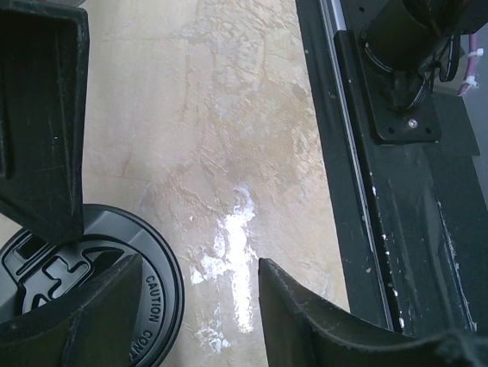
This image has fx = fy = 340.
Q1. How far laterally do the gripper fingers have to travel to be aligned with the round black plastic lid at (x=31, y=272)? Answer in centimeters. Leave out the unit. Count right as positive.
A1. -7.2

